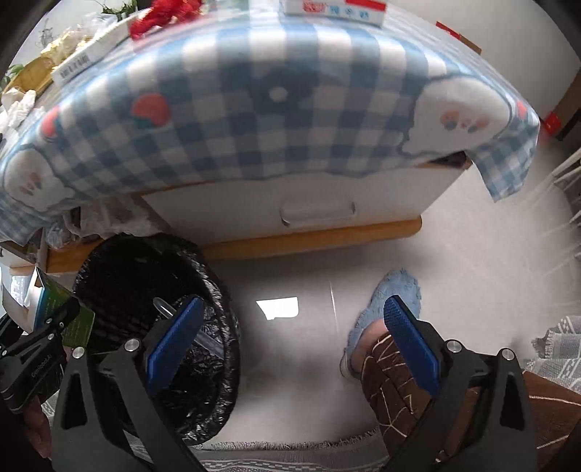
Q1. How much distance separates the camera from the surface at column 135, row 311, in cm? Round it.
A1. 33 centimeters.

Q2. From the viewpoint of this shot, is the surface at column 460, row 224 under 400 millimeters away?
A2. No.

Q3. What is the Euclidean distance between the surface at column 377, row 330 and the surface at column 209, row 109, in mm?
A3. 415 millimeters.

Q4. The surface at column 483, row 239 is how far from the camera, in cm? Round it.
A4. 56 centimeters.

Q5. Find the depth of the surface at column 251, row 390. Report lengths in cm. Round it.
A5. 40 centimeters.

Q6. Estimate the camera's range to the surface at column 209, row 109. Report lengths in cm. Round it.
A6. 9 centimeters.

